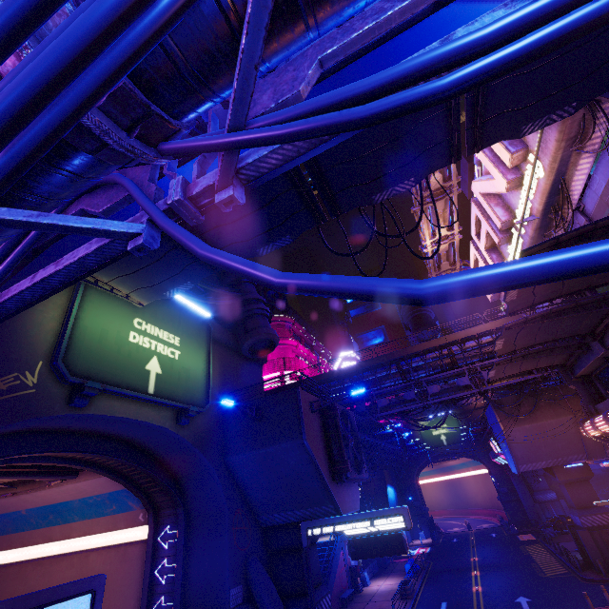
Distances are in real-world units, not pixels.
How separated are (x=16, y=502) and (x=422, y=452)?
181 ft

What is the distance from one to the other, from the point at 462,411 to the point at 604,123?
5871 cm

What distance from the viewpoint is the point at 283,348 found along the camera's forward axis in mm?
52469

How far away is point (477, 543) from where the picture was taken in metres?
42.0

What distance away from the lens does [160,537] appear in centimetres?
1652

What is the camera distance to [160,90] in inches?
94.5

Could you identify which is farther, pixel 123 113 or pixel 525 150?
pixel 525 150

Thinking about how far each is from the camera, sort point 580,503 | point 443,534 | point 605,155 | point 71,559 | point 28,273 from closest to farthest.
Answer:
point 28,273
point 605,155
point 71,559
point 580,503
point 443,534

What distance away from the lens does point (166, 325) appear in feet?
50.6

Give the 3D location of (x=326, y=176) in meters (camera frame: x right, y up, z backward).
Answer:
(0.64, 3.67, -8.73)

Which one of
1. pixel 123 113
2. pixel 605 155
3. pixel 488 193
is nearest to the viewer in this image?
pixel 123 113

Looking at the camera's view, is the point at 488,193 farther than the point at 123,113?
Yes

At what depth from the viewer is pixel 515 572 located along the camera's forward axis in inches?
1109

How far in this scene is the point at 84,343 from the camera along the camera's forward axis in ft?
36.9

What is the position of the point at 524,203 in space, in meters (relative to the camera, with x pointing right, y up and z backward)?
(8.95, 4.12, -12.38)

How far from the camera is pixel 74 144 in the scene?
2576 millimetres

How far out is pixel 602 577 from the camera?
23125mm

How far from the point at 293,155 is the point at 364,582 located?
41653 millimetres

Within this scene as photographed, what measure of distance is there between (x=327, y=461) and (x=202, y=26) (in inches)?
714

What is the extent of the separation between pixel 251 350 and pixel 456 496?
81.1 metres

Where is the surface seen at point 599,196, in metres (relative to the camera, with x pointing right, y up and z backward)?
(10.37, 3.80, -10.72)

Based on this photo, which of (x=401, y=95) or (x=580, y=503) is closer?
(x=401, y=95)

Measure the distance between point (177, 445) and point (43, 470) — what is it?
5.79 m
